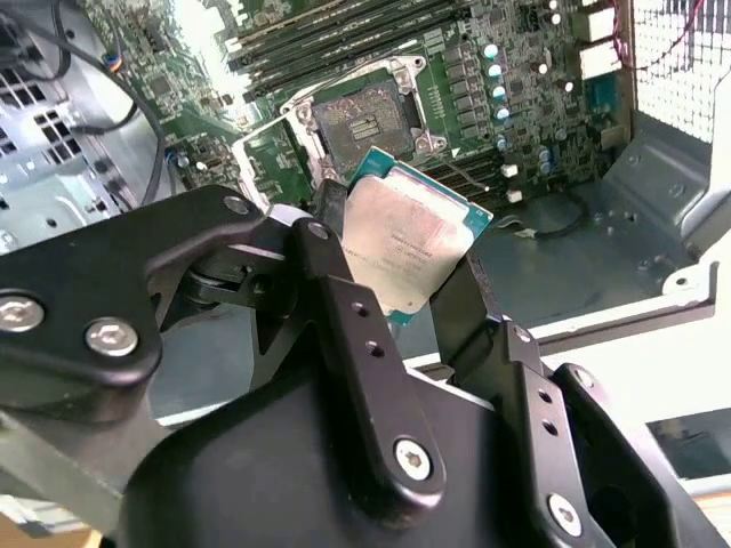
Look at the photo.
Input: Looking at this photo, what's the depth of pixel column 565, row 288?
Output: 24.6 centimeters.
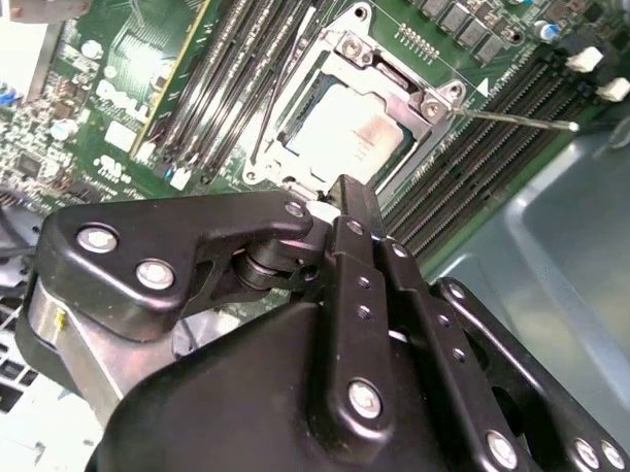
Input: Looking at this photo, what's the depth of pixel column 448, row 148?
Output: 20.3 centimeters.
